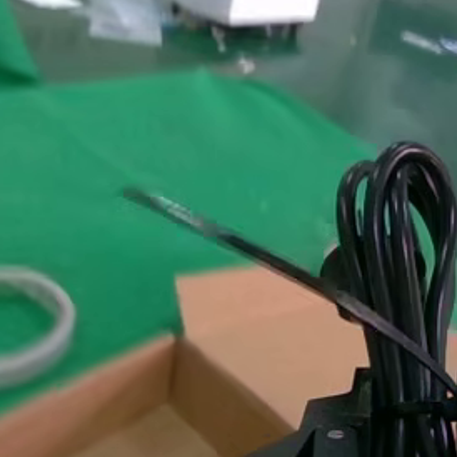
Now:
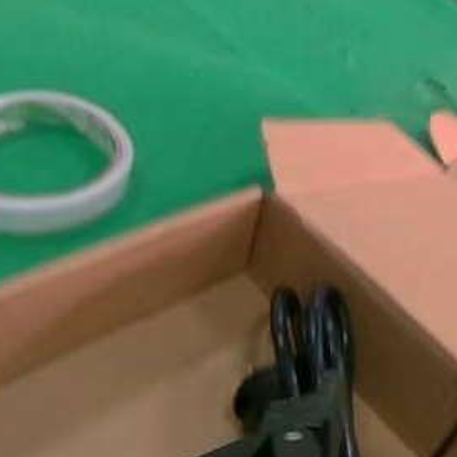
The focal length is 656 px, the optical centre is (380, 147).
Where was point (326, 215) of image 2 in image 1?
[224, 351]
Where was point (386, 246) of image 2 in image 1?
[273, 370]
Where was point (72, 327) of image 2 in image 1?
out of view
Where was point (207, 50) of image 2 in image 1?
[139, 214]
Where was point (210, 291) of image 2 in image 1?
[138, 420]
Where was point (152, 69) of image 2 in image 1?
[92, 236]
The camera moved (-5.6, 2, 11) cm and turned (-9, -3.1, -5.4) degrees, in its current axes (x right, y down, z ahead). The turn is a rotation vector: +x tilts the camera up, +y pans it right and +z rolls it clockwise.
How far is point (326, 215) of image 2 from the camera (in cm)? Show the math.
In image 1: (224, 351)
Lens distortion: small
Without the rotation = (224, 351) rotated by (9, 3.1, 5.4) degrees = (253, 228)
Disparity in x = 253 - 326 = -73 px
Pixels from centre = 253 - 380 = -127 px
Depth = (focal length * move right - pixels from centre * move ahead) / disparity = (656 * (-5.6) - (-127) * 11) / (-73) = (-3673.6 - (-1397)) / (-73) = -2276.6 / (-73) = 31.2 cm
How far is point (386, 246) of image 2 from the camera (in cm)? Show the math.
In image 1: (273, 370)
Lens distortion: small
Without the rotation = (273, 370) rotated by (9, 3.1, 5.4) degrees = (298, 250)
Disparity in x = 298 - 386 = -88 px
Pixels from centre = 298 - 380 = -82 px
Depth = (focal length * move right - pixels from centre * move ahead) / disparity = (656 * (-5.6) - (-82) * 11) / (-88) = (-3673.6 - (-902)) / (-88) = -2771.6 / (-88) = 31.5 cm
